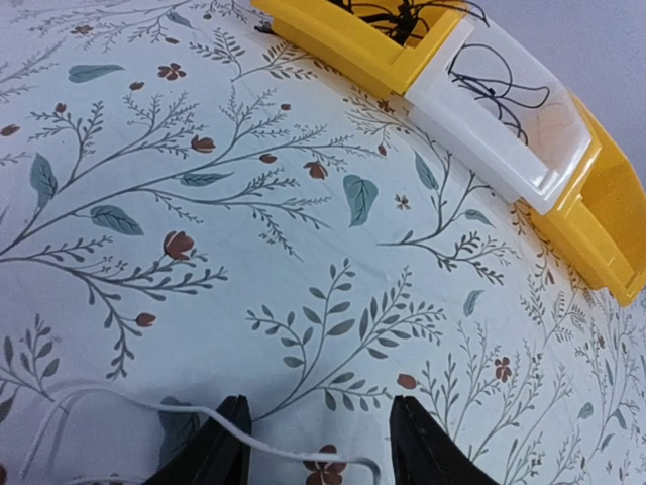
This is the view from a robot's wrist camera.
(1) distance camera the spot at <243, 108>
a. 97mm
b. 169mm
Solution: b. 169mm
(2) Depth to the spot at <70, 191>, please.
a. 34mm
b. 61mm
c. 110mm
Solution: c. 110mm
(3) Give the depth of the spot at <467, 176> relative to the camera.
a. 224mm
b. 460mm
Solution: a. 224mm
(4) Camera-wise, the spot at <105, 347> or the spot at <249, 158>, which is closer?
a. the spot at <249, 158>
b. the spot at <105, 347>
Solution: b. the spot at <105, 347>
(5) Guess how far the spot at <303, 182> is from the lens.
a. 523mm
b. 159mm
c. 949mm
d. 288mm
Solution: b. 159mm
